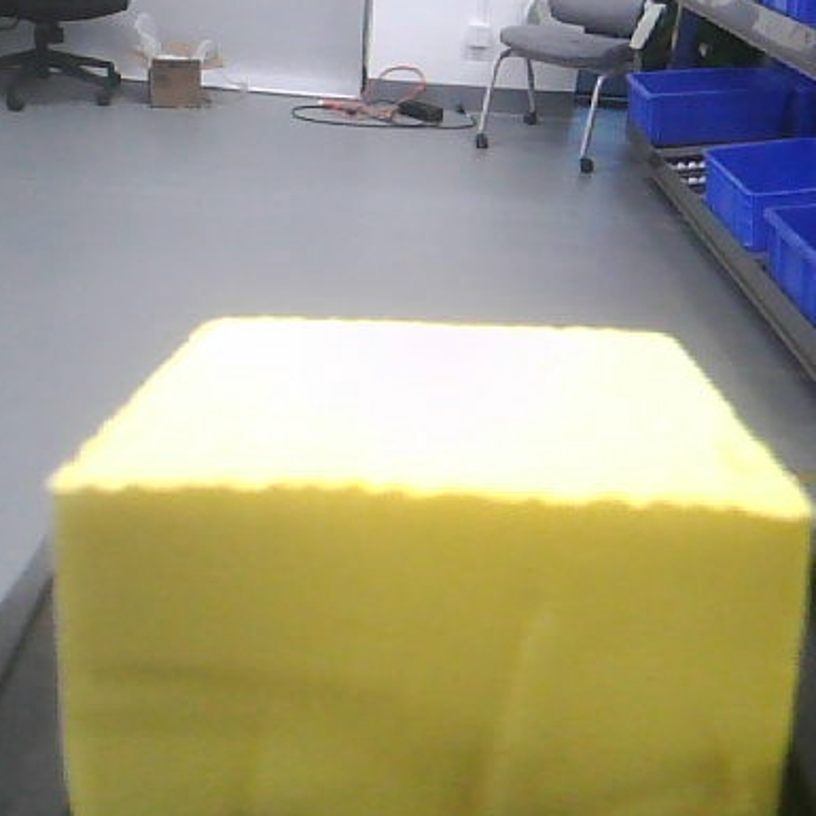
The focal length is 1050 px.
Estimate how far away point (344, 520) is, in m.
0.07
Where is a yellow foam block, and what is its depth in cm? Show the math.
Position in the image: (431, 581)
Endpoints: (56, 586), (808, 586)
Apparent size = 808 - 56 = 752 px
Physical size ≈ 5.3 cm
Distance = focal length × physical size / apparent size = 1050 × 5.3 / 752 = 7.4 cm
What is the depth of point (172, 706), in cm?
7.5
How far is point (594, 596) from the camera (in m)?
0.07
